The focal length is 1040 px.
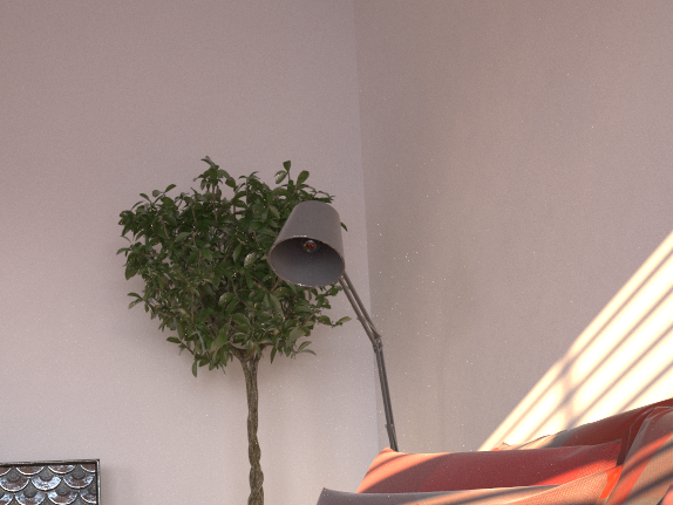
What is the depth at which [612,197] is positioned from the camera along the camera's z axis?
7.85ft

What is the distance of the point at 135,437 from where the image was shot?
12.2 ft

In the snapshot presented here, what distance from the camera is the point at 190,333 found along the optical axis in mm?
3351

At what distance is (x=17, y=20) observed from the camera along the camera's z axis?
12.9ft

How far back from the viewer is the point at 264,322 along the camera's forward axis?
330 cm

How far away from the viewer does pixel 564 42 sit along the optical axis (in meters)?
2.63

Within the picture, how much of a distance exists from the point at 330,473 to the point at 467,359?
3.22 feet

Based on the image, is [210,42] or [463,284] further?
[210,42]

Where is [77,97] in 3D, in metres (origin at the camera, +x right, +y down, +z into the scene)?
(-0.97, -0.58, 3.94)

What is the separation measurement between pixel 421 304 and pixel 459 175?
0.51 metres

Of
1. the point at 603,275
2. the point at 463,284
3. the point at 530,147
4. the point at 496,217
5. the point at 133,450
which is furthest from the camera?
the point at 133,450

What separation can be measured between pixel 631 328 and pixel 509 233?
2.15 feet

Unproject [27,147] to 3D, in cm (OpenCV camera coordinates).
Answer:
(-114, -39, 385)

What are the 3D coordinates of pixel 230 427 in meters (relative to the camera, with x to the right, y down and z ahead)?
(-0.39, 0.65, 3.81)

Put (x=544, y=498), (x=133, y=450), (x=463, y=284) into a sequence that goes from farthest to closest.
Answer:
(x=133, y=450) → (x=463, y=284) → (x=544, y=498)

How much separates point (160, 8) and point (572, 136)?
2087 mm

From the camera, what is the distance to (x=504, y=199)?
2.93 metres

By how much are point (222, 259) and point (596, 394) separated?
5.03 ft

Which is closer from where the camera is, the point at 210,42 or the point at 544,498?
the point at 544,498

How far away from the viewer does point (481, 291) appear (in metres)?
3.07

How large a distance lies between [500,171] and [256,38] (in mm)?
1577

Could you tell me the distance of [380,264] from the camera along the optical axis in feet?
13.0

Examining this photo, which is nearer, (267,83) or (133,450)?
(133,450)
